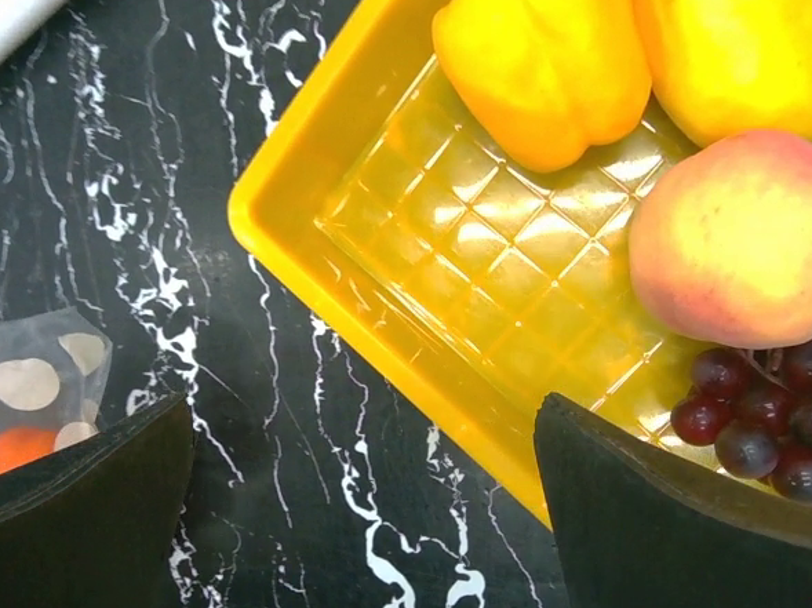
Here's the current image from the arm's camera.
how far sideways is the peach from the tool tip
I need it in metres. Something like 0.129 metres right.
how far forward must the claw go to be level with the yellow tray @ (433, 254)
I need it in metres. About 0.137 metres along the axis.
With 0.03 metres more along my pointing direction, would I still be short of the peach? yep
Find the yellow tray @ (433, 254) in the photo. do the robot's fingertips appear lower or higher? The robot's fingertips are lower in the photo.
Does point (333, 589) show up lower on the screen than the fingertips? Yep.
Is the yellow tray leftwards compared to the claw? nope
